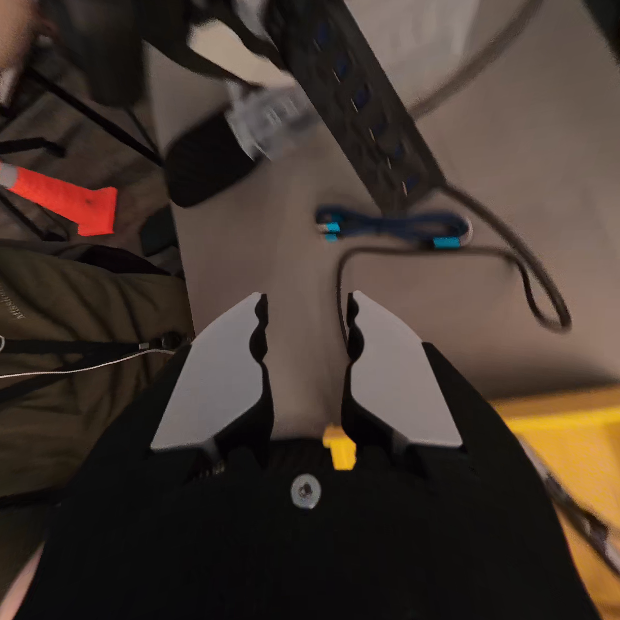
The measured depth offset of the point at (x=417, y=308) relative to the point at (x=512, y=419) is 11 cm.
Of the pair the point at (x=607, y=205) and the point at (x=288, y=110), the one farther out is the point at (x=288, y=110).
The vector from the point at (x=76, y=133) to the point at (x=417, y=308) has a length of 269 cm.
